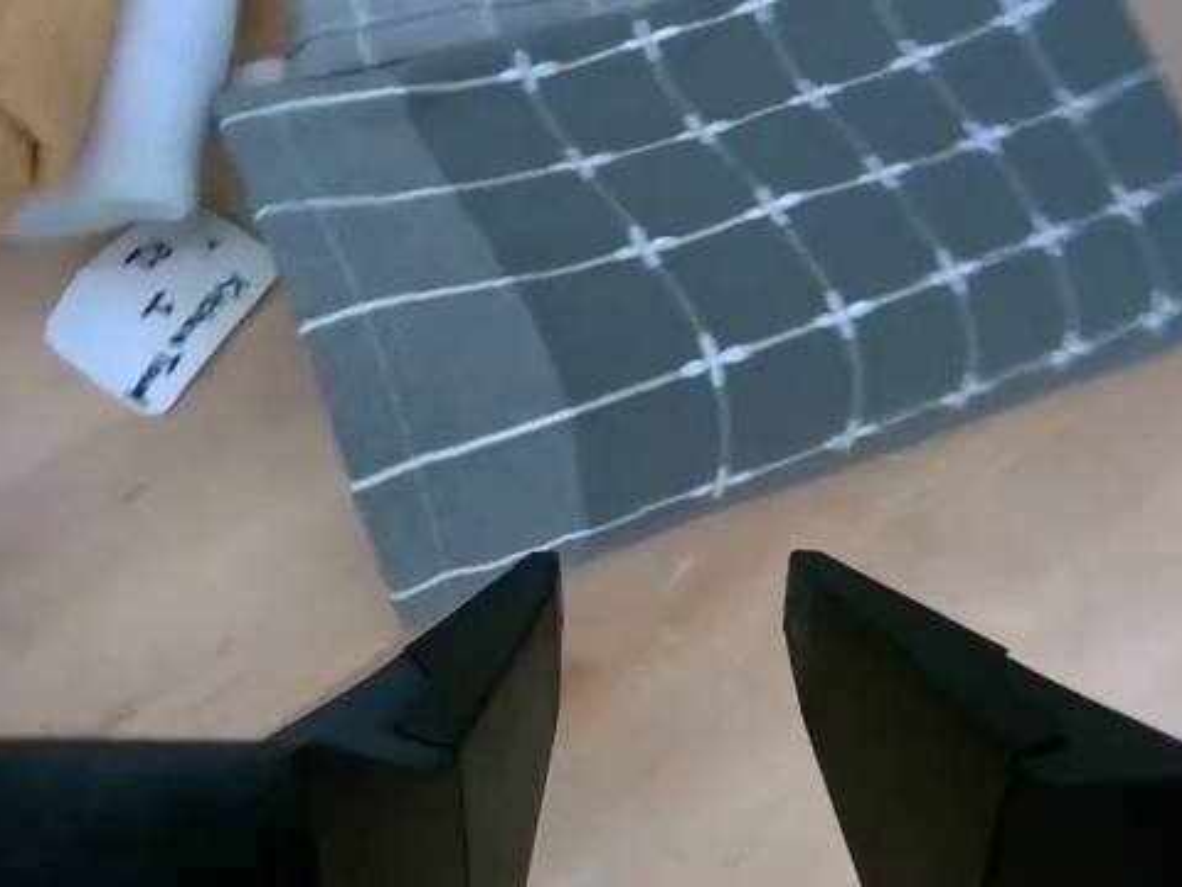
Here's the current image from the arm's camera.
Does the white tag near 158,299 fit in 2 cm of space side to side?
no
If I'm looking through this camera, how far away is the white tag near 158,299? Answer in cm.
19.6 cm
